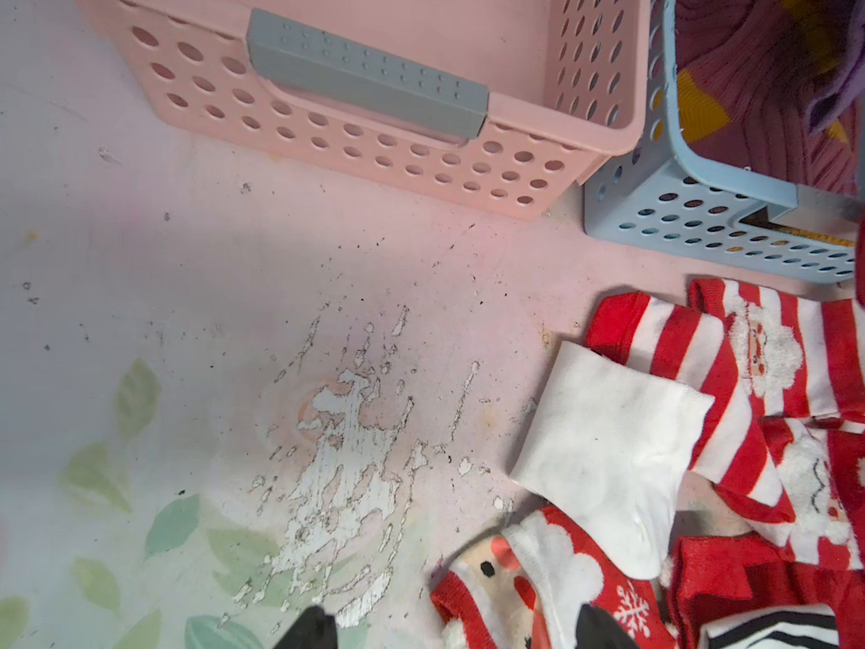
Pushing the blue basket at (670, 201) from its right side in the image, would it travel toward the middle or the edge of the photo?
the middle
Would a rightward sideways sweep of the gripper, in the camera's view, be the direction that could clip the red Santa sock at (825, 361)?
yes
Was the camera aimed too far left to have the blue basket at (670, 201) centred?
yes
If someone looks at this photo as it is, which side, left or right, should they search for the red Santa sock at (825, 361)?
right
